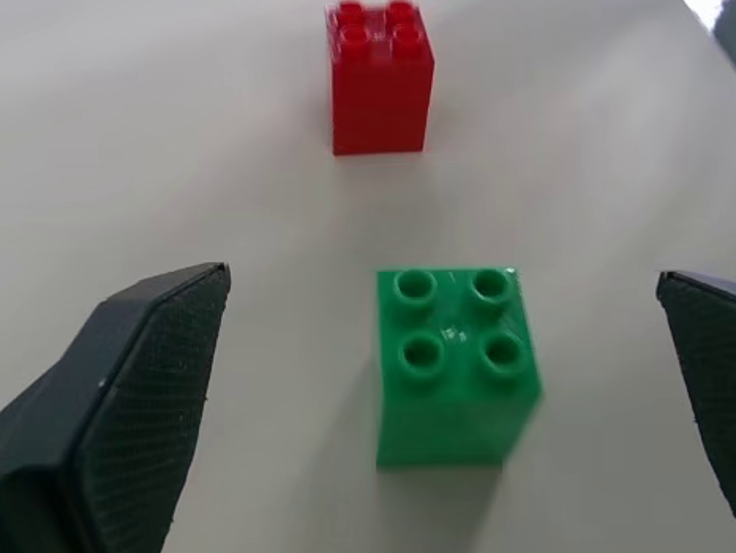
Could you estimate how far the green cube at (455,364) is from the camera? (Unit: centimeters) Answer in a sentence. The green cube at (455,364) sits 12 cm from the camera.
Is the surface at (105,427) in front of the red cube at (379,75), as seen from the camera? yes
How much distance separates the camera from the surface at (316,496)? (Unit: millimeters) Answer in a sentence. From the lens, the surface at (316,496) is about 142 mm away.
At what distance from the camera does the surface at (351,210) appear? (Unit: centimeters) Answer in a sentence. The estimated depth of the surface at (351,210) from the camera is 20 cm.
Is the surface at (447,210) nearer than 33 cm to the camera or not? yes
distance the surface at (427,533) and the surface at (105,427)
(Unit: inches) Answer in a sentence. The direct distance between the surface at (427,533) and the surface at (105,427) works out to 4 in.
